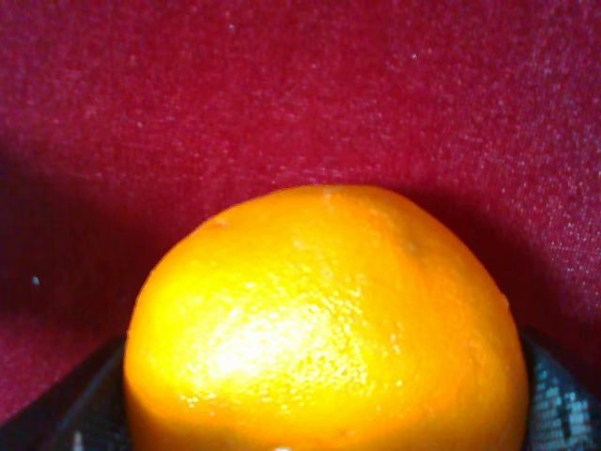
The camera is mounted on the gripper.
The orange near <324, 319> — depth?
Depth: 86 mm.
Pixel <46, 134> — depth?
Depth: 141 mm.
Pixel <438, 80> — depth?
Depth: 125 mm.
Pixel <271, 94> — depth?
Depth: 131 mm.
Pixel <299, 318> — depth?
Depth: 86 mm.
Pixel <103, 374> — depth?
Depth: 105 mm.
